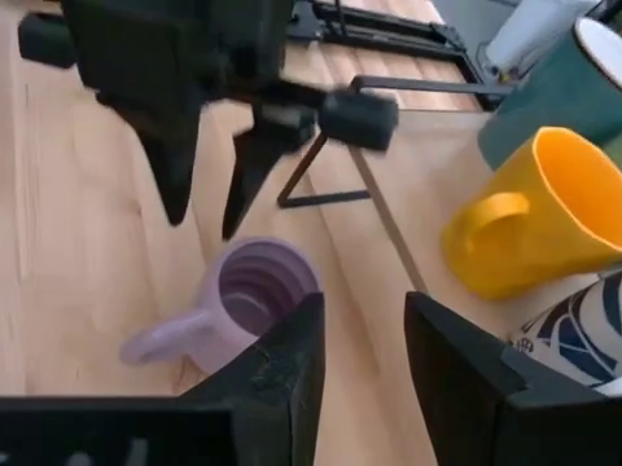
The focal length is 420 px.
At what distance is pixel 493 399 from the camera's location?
0.194ft

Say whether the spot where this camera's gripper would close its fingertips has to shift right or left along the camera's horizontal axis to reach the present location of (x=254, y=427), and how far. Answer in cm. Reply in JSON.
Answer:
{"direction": "left", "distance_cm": 2.1}

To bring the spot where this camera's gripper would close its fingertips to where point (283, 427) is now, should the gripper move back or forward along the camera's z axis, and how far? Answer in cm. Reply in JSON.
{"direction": "back", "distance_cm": 5.3}

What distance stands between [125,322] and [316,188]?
243 mm

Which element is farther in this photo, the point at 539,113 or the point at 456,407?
the point at 539,113

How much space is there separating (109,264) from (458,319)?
331mm

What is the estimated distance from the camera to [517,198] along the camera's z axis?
0.765 ft

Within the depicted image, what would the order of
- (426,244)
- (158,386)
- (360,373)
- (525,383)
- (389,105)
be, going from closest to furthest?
(525,383) < (389,105) < (426,244) < (158,386) < (360,373)

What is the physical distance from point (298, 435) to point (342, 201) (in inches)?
16.87

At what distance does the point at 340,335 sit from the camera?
40.2cm

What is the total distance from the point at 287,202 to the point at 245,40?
0.913ft

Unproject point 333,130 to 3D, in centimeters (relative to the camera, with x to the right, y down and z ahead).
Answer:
(1.0, -4.6, 18.7)

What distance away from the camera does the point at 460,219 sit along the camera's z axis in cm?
27.2

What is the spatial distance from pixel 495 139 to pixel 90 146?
1.212 feet

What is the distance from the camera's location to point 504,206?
0.232m

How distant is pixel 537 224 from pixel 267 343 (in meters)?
0.208

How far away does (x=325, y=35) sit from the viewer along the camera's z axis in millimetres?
616

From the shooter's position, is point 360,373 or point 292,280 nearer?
point 292,280

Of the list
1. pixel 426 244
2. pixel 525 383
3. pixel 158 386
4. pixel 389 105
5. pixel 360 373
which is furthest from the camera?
pixel 360 373

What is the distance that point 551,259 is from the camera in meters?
0.240

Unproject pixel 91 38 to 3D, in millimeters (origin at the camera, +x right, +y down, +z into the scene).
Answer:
(-72, -64, 142)

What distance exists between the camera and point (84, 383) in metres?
0.307

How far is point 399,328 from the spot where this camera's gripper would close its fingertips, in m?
0.341

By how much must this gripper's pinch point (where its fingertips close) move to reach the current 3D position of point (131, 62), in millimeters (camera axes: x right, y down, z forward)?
(-77, -77, 38)

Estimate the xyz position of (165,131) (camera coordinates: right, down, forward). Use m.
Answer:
(-0.071, -0.050, 0.210)

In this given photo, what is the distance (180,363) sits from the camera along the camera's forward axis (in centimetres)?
33.7

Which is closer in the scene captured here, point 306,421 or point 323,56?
point 306,421
